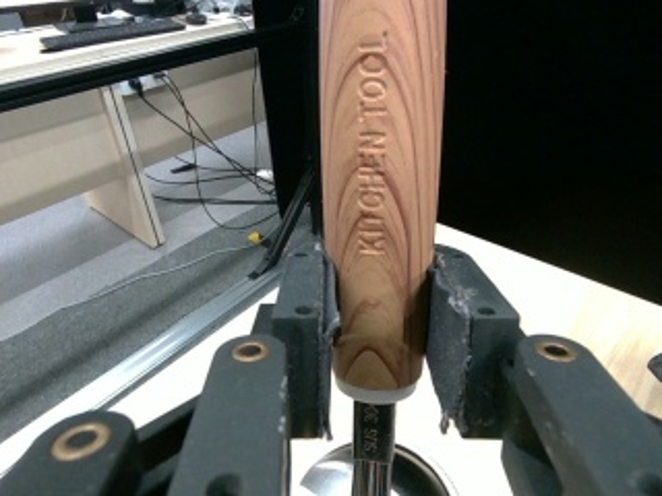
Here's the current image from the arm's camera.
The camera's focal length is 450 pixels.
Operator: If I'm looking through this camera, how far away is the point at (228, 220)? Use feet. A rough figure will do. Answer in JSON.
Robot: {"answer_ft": 7}
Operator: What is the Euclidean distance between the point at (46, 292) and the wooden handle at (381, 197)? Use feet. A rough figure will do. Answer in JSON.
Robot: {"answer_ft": 6}
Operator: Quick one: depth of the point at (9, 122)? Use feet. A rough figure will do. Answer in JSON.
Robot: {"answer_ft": 4}
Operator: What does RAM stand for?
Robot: Random access memory
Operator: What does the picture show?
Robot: It shows a two-jawed gripper holding a kitchen tool over a light-coloured table in an office-like room.
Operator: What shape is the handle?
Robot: It is long and roughly cylindrical, narrowing slightly toward the bottom.
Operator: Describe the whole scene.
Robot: A dark robotic gripper holds a kitchen utensil upright by its wood-grain handle, above a pale tabletop. The metal end of the utensil points down toward the table. In the background there are desks, a keyboard, loose cables and a grey carpeted floor.
